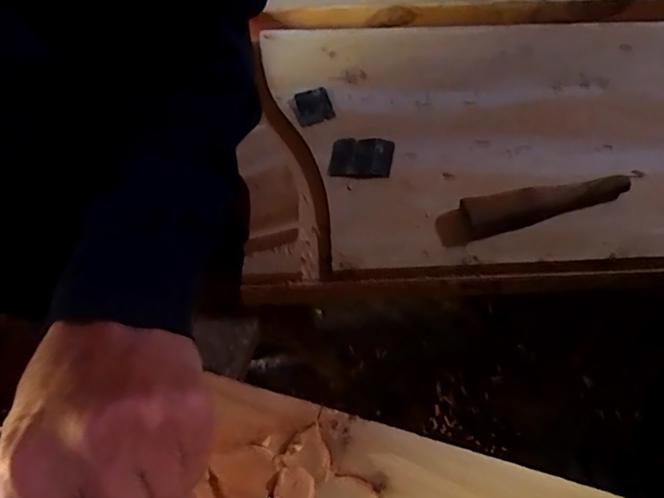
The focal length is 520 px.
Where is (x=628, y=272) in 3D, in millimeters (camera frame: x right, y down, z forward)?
(418, 32, 711)

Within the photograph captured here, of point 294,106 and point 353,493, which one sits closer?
point 353,493

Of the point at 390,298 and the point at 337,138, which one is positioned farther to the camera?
the point at 337,138

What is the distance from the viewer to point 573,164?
30.97 inches

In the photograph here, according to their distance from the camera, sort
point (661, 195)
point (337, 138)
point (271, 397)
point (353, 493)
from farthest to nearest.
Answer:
point (337, 138)
point (661, 195)
point (271, 397)
point (353, 493)

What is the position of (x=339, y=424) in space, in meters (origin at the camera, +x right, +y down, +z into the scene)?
(0.003, 0.081, 0.240)

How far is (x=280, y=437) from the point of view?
24.8 cm

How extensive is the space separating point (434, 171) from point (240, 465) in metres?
0.646

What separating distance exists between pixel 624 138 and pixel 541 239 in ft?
0.881

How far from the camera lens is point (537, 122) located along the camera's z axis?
0.878m

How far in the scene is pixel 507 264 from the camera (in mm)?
725

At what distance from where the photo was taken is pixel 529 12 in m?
1.031

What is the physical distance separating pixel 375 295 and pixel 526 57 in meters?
0.539

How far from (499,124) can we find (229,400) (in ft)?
2.473

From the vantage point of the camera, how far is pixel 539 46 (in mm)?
937

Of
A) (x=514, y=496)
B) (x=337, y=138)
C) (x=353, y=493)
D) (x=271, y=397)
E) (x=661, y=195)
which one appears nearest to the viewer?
(x=514, y=496)

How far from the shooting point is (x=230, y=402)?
26.1cm

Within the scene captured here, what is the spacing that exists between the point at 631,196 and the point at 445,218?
281 millimetres

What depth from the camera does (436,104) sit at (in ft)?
2.991

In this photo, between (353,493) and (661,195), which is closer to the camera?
(353,493)

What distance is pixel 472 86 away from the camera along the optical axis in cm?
94.6

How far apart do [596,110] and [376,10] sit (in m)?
0.484

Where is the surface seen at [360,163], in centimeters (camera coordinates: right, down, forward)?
(4.8, -14.0, 85.6)
